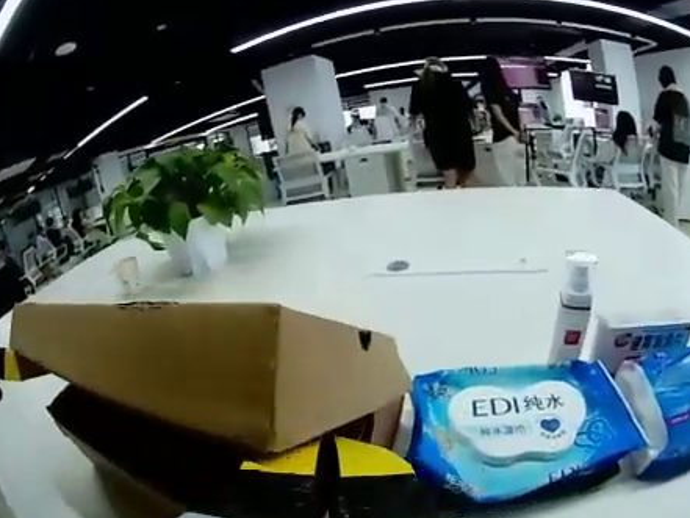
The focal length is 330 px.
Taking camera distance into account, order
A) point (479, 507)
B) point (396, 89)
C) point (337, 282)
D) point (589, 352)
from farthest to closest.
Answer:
point (396, 89)
point (337, 282)
point (589, 352)
point (479, 507)

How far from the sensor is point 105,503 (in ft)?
0.585

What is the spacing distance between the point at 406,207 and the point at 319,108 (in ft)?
16.064

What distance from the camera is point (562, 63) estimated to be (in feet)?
14.957

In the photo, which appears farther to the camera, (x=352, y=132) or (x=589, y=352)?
(x=352, y=132)

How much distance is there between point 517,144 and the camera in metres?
2.413

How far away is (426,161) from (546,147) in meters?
1.932

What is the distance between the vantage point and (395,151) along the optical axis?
121.26 inches

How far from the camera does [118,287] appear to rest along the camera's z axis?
2.479 feet

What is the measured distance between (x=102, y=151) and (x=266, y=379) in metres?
6.698

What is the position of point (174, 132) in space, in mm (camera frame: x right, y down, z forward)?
(-3027, -2356, 5102)

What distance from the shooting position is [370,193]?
10.619 feet

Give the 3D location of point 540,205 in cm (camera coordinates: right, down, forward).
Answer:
(50.7, -14.5, 74.5)

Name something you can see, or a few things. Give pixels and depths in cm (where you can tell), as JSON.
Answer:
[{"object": "spray bottle", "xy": [575, 302], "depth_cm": 22.1}, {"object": "small carton", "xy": [640, 338]}]

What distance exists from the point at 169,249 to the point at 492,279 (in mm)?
670

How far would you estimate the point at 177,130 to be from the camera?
16.748 ft

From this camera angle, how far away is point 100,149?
466.3 cm

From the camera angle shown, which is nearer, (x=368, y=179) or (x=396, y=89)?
(x=368, y=179)
